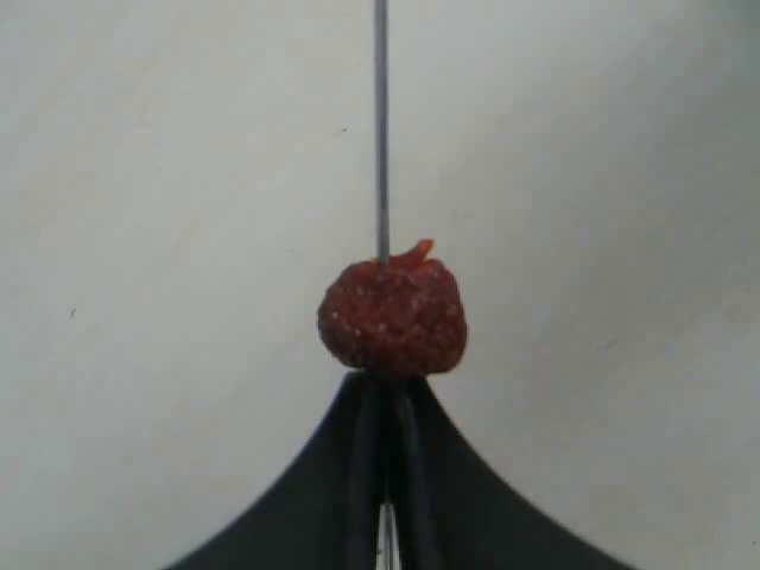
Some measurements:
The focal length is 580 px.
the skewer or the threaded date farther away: The skewer
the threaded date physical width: 27mm
